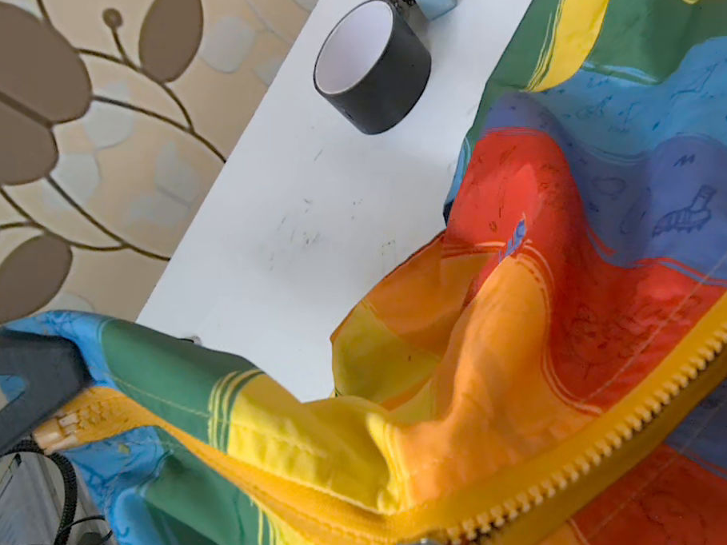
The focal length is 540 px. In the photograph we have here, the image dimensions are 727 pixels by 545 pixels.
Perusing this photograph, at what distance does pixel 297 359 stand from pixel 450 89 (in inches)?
9.11

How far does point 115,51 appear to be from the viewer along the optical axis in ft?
1.973

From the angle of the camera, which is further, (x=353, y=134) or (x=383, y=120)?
(x=353, y=134)

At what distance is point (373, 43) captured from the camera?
427 mm

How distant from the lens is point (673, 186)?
0.227m

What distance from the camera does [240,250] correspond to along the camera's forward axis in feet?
1.754

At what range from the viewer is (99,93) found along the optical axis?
605mm

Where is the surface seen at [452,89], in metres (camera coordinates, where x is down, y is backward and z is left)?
(-0.134, -0.425, -0.073)

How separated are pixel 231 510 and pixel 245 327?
0.292 m

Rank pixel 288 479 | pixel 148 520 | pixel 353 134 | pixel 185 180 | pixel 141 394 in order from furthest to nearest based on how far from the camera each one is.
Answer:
pixel 185 180 > pixel 353 134 > pixel 148 520 > pixel 141 394 > pixel 288 479

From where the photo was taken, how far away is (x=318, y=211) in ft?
1.566

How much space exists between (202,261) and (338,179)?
180 millimetres

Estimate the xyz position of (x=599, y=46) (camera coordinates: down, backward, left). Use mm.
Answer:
(-124, -309, -141)

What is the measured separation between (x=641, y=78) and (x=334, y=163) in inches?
10.74

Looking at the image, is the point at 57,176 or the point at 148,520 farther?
the point at 57,176

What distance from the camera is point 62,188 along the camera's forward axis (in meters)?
0.614

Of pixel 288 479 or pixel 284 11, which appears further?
pixel 284 11

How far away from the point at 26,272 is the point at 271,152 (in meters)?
0.288

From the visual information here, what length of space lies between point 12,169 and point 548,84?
0.518 m

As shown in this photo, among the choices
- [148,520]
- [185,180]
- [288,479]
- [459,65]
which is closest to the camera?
[288,479]

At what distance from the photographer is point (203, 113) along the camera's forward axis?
2.189ft

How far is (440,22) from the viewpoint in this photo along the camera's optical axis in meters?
0.466

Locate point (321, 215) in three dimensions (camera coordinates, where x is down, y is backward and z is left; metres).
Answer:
(-0.044, -0.473, 0.031)
